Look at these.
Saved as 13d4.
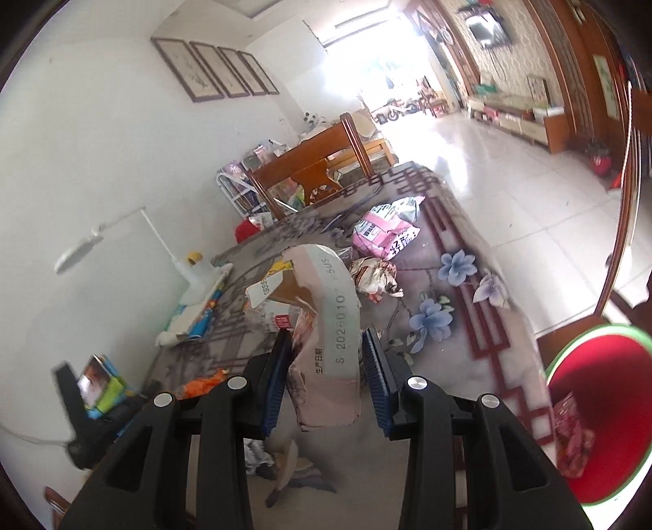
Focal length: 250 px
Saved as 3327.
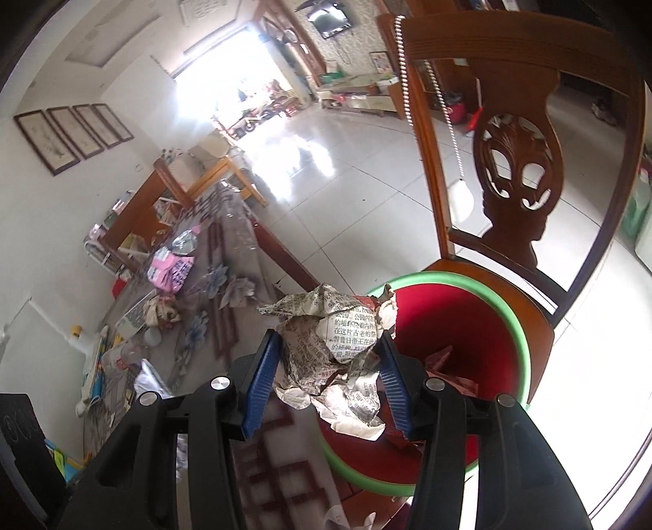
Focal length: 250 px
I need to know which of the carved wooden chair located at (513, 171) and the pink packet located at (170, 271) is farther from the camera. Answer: The pink packet
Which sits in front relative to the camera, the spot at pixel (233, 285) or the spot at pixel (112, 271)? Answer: The spot at pixel (233, 285)
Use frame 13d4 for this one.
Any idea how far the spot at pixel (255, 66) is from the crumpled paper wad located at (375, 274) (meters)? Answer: 3.24 m
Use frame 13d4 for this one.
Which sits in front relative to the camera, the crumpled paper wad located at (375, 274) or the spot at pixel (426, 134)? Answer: The crumpled paper wad located at (375, 274)
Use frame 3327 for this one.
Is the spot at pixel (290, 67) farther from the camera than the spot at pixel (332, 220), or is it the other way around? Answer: The spot at pixel (290, 67)
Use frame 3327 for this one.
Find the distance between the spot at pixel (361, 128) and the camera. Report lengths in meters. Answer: 2.24 m
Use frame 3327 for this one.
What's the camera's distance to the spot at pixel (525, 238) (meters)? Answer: 0.33 m
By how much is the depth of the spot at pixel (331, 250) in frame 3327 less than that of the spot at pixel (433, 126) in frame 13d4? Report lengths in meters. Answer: 1.91 m
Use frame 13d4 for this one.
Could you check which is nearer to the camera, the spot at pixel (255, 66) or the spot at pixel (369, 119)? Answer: The spot at pixel (255, 66)
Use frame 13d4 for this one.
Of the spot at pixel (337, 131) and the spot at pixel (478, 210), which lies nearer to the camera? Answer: The spot at pixel (337, 131)
